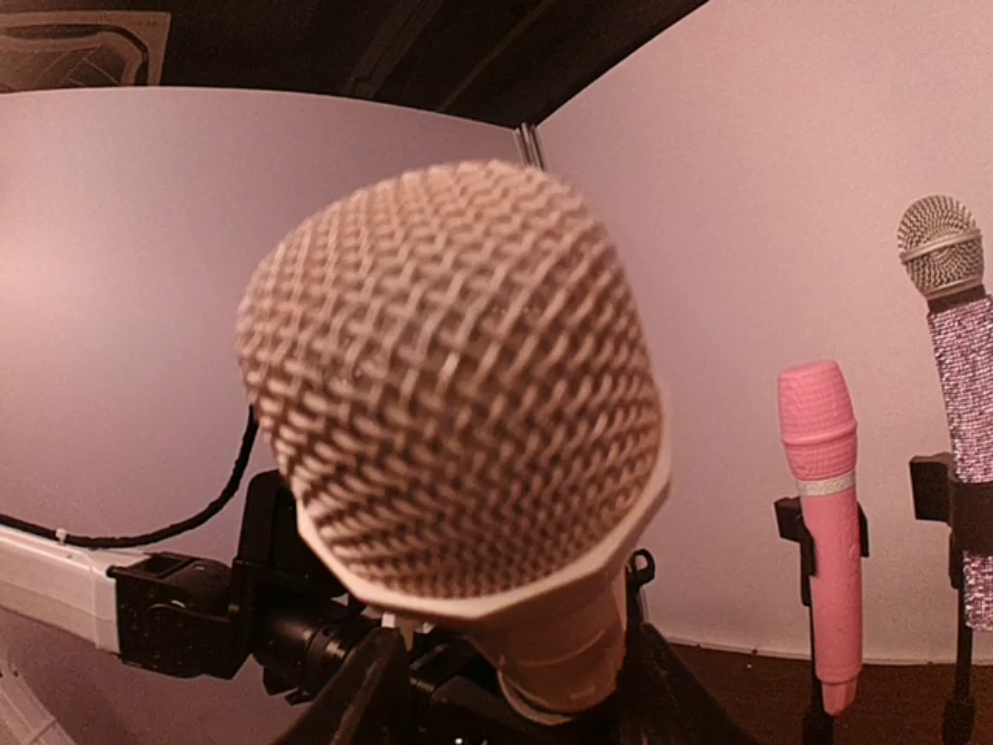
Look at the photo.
Query: Which way should the camera turn, left or right, for the stand at column 818, row 722 to still be visible after whatever is at the centre of the current view has left the frame?
Result: right
Query: Is 'go left' good advice for getting the gripper to the purple microphone at column 939, row 236, judging by the camera view?
Result: no
